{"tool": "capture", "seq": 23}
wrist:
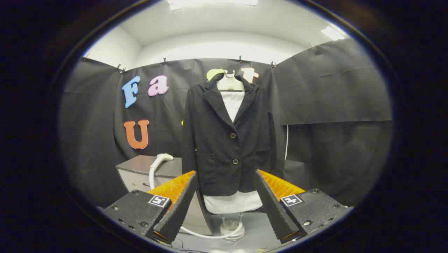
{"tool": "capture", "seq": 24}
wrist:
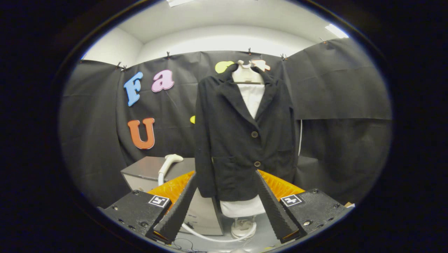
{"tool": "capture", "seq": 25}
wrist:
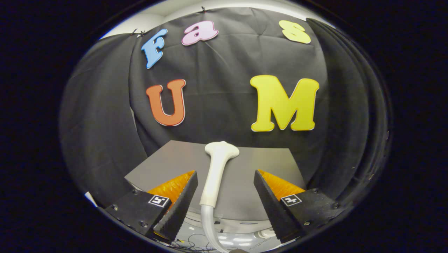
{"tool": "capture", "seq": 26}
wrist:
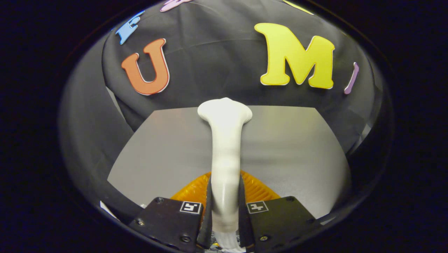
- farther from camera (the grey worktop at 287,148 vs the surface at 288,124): The surface at 288,124
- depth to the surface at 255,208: 2.3 inches
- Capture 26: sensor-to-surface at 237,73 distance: 13.1 inches
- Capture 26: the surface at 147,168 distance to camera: 5.5 inches
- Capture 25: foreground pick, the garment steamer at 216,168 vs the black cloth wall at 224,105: The garment steamer
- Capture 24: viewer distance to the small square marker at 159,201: 2.3 inches
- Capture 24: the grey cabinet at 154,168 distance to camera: 18.7 inches
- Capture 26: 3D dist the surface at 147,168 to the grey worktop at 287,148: 9.2 inches
